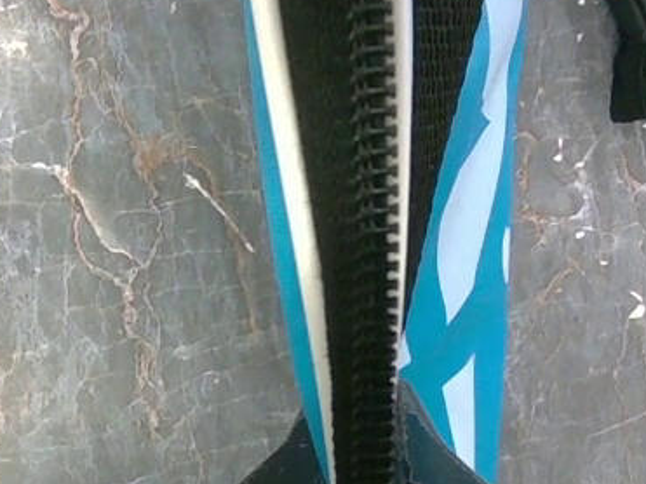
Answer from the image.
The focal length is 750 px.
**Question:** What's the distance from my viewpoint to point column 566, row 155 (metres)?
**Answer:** 0.290

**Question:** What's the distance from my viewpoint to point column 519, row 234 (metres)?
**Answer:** 0.284

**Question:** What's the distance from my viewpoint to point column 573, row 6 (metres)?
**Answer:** 0.291

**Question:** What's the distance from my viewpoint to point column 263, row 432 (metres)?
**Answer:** 0.260

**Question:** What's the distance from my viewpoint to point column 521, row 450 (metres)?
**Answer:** 0.285

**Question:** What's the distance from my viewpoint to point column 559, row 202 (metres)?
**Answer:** 0.289

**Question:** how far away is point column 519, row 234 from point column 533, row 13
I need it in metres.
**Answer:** 0.083

